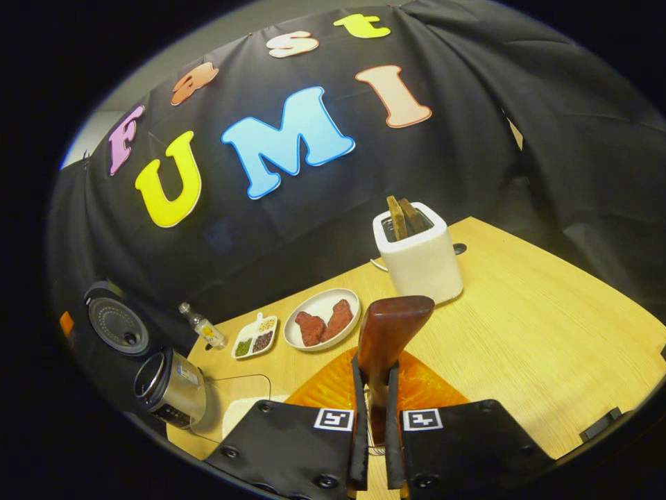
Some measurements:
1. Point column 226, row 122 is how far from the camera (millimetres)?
596 mm
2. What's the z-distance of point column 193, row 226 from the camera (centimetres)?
69.8 cm
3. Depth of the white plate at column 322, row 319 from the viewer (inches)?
20.3 in
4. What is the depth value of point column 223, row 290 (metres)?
0.787 m
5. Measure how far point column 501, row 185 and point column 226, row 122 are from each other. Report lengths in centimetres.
104.6 cm
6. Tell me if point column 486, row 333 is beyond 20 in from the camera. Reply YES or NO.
NO
